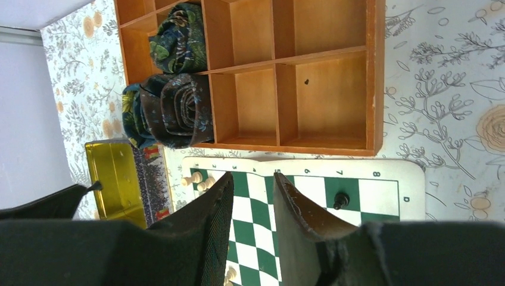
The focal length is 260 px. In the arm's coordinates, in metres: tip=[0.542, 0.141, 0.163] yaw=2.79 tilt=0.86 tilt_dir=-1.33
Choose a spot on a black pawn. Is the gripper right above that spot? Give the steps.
Black pawn: pixel (342, 199)
Going straight down, the gripper lands at: (318, 146)
Error right in the picture ~ 0.014 m
Error up in the picture ~ -0.064 m
Picture right, in the arm's axes = (cos(yaw), sin(yaw)) = (cos(2.79), sin(2.79)) = (-0.939, 0.344)
Picture up, in the arm's axes = (-sin(yaw), cos(yaw)) = (-0.344, -0.939)
Move = error right * picture right + error up * picture up = 0.014 * (-0.939, 0.344) + (-0.064) * (-0.344, -0.939) = (0.009, 0.065) m
Goal = tip + move = (0.542, 0.141) + (0.009, 0.065) = (0.551, 0.206) m
Length of the move = sqrt(0.009**2 + 0.065**2) = 0.066 m
Lined up (within 0.02 m)? 0.066 >= 0.02, so no
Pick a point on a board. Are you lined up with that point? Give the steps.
Board: pixel (381, 183)
Going straight down, the gripper lands at: (318, 146)
Error right in the picture ~ 0.050 m
Error up in the picture ~ -0.040 m
Picture right, in the arm's axes = (cos(yaw), sin(yaw)) = (cos(2.79), sin(2.79)) = (-0.939, 0.344)
Picture up, in the arm's axes = (-sin(yaw), cos(yaw)) = (-0.344, -0.939)
Move = error right * picture right + error up * picture up = 0.050 * (-0.939, 0.344) + (-0.040) * (-0.344, -0.939) = (-0.033, 0.055) m
Goal = tip + move = (0.542, 0.141) + (-0.033, 0.055) = (0.509, 0.196) m
Length of the move = sqrt((-0.033)**2 + 0.055**2) = 0.064 m
Lined up (within 0.02 m)? 0.064 >= 0.02, so no
